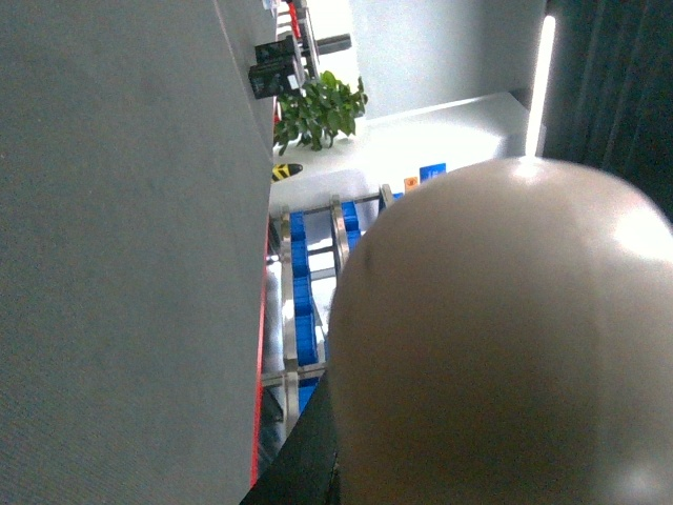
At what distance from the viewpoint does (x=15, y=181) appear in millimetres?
278

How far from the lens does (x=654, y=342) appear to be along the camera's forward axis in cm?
5.6

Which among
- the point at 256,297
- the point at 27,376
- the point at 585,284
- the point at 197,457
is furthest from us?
the point at 256,297

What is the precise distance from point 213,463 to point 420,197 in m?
0.504

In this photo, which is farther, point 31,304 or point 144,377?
point 144,377

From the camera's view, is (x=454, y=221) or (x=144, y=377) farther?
(x=144, y=377)

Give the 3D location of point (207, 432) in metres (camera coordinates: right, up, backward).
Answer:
(-0.158, -0.195, -0.483)

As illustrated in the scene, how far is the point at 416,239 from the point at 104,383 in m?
0.336

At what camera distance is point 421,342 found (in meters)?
0.062

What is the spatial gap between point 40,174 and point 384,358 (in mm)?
337

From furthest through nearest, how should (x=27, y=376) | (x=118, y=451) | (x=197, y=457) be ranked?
(x=197, y=457) → (x=118, y=451) → (x=27, y=376)

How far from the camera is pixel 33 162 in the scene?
298 mm

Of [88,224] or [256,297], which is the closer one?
[88,224]

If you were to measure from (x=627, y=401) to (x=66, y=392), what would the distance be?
327 mm

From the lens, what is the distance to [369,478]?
2.61 inches

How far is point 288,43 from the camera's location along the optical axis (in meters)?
1.415

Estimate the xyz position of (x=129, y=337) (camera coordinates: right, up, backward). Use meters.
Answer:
(-0.189, -0.065, -0.369)

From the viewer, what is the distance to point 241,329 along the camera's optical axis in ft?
2.266

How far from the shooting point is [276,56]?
1.427 m

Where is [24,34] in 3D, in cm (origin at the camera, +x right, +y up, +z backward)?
(-24.2, 17.2, -31.8)

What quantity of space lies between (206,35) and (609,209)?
3.138 ft

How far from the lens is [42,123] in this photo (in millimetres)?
317

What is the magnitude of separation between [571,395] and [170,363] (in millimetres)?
442
